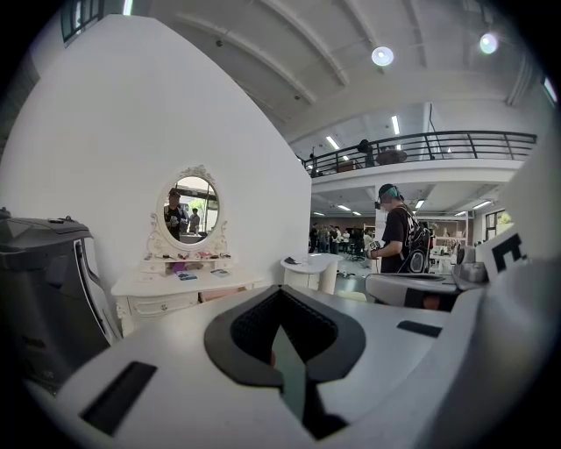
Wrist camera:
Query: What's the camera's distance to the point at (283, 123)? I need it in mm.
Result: 4837 millimetres.
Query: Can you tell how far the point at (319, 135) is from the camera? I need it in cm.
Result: 471.0 centimetres.
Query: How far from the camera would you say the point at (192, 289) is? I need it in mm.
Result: 627 millimetres.
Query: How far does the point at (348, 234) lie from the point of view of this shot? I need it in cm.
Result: 609.2 centimetres.
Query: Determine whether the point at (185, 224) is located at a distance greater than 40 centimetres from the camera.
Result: Yep.
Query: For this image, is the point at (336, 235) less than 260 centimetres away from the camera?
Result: Nope.
